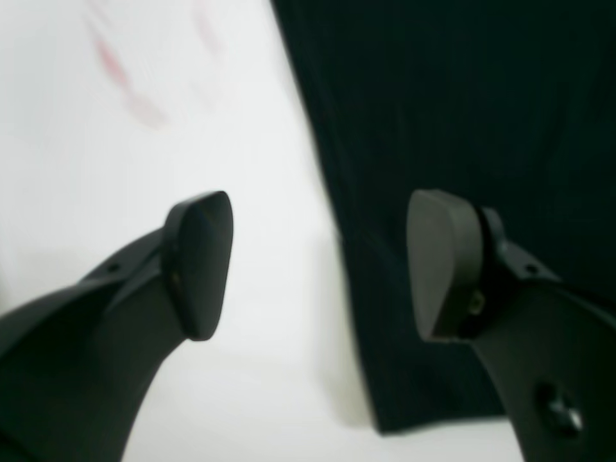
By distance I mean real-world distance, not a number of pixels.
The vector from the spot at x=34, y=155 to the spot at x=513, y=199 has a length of 14.4 inches.
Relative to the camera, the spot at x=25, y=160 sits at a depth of 11.9 inches.
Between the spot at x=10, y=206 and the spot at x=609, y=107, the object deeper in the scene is the spot at x=10, y=206.
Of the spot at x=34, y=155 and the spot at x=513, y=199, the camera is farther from the spot at x=34, y=155.
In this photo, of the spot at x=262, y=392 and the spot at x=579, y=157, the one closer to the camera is the spot at x=579, y=157.
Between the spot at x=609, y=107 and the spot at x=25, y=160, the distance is 16.8 inches.
